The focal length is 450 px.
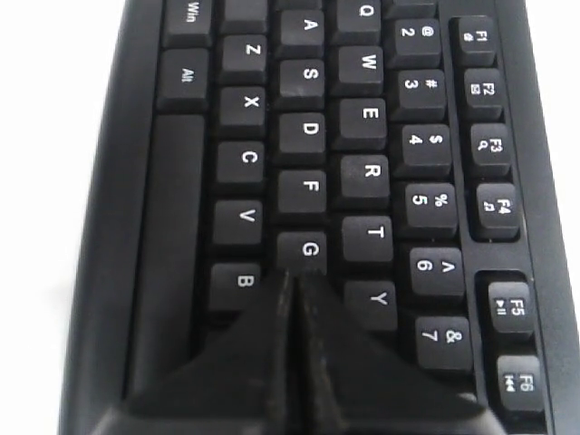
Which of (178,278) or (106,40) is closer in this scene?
(178,278)

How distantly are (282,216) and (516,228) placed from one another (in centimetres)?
6.7

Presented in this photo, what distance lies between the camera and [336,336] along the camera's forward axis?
3.17 inches

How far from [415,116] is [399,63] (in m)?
0.019

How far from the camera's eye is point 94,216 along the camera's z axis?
14.0cm

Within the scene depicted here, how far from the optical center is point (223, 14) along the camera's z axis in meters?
0.152

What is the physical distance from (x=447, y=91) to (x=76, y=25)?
13.8 cm

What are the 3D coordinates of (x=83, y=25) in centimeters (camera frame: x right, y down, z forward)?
(-7.9, -6.6, 17.2)

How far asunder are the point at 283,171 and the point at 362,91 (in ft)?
0.123

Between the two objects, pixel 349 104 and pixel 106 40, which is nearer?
pixel 349 104

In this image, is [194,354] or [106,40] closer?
[194,354]

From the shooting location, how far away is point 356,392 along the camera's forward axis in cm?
6.0

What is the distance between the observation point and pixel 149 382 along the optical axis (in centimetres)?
12.2

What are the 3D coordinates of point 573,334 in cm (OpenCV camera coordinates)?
(7.7, 3.7, 12.3)

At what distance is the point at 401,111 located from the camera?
0.459 feet

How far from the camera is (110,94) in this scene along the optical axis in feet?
0.498

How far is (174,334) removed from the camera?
0.124 m

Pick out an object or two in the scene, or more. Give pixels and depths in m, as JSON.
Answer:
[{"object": "keyboard", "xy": [308, 136], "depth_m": 0.138}]
